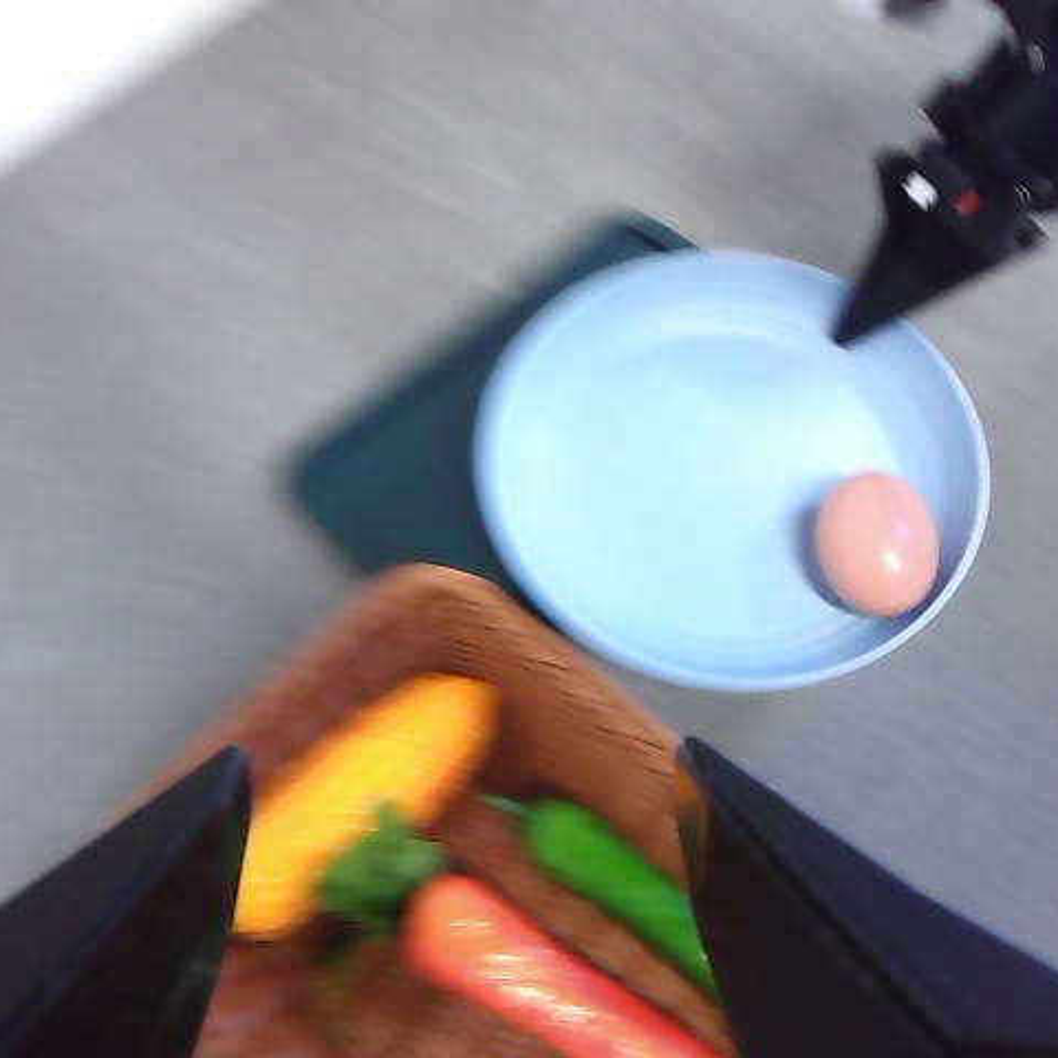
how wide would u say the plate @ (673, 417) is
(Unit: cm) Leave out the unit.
22.4
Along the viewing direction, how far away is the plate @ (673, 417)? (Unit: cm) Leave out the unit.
49.2
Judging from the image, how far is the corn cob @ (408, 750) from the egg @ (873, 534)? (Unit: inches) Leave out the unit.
8.4
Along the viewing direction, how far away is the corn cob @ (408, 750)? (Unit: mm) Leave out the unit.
401
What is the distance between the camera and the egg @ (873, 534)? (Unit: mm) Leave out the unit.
424
